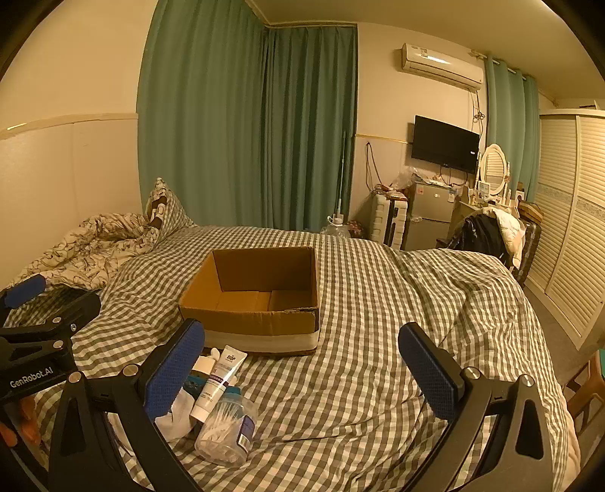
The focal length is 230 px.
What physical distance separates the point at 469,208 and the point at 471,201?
121 mm

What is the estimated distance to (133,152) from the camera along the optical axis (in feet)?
2.34

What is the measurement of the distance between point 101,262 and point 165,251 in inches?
8.75

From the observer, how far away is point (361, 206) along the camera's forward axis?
2.27 metres

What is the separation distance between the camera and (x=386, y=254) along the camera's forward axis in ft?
2.31

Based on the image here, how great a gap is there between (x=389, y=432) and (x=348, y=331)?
0.693 ft

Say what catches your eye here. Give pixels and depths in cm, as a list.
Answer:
- empty open cardboard box [257, 299]: 49.4 cm
- white cream tube [217, 382]: 24.5 cm

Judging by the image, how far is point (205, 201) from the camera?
1404 millimetres

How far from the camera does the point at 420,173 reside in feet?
6.38

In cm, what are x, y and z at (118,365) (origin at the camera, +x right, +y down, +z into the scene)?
(-27.9, 17.1, 24.1)

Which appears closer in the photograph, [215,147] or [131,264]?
[131,264]

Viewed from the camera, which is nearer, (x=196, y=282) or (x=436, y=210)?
(x=196, y=282)

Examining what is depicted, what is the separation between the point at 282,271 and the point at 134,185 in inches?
30.86

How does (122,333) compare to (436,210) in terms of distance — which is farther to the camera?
(436,210)

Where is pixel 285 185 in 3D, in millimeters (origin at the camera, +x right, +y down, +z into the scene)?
(-174, -707, 2356)

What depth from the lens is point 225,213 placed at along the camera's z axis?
1686mm

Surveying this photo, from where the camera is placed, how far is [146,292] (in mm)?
461

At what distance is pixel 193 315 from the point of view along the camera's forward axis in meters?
0.32
